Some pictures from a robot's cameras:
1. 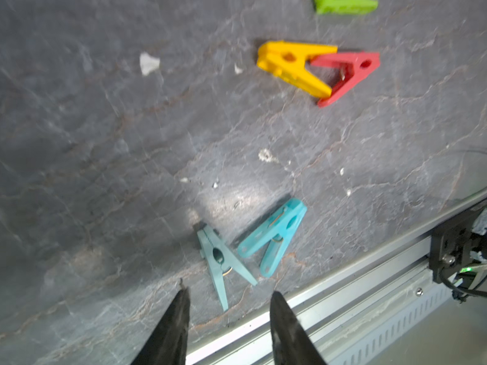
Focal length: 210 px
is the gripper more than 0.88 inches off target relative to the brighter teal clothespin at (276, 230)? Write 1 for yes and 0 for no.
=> 1
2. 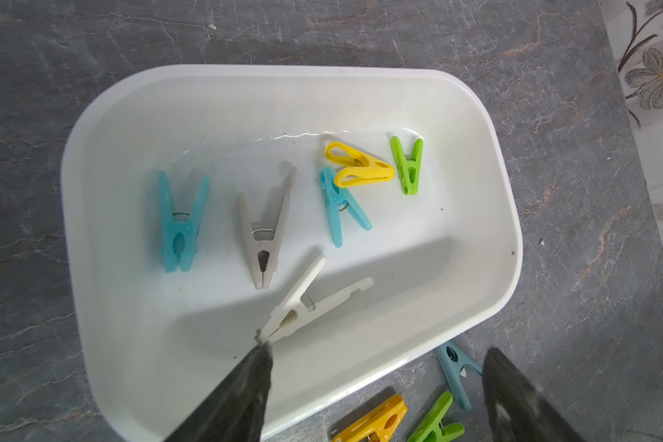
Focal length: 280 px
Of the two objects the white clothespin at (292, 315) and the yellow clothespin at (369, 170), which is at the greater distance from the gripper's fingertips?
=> the yellow clothespin
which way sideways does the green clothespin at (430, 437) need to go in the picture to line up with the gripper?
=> left
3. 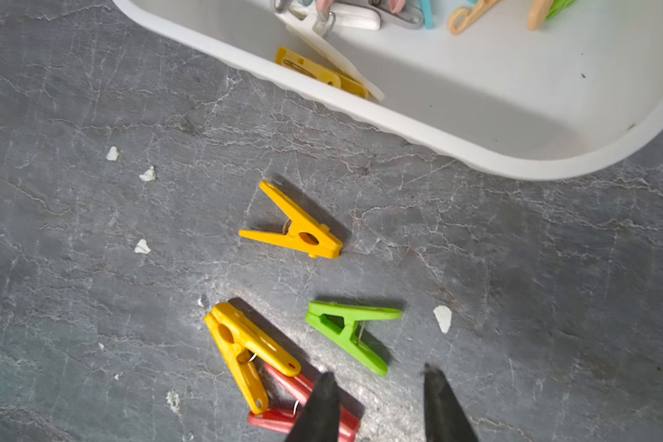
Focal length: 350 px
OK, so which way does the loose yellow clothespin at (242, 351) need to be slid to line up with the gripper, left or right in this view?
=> right
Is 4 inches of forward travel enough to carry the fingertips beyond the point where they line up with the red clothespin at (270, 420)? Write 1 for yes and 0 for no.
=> 1
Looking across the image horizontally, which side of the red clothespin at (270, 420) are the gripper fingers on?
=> right
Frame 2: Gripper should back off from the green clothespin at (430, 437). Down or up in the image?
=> up
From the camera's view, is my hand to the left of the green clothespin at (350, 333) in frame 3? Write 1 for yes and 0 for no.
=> 0
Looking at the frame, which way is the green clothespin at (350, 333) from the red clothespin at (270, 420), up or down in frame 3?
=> up
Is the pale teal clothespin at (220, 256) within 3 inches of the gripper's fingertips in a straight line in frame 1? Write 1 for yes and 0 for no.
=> 1
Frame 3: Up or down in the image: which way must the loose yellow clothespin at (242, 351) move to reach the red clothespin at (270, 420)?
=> down
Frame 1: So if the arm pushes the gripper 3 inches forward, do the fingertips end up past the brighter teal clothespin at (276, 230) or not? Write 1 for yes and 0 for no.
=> 1
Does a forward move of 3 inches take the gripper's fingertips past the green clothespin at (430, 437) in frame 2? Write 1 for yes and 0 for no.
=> 1
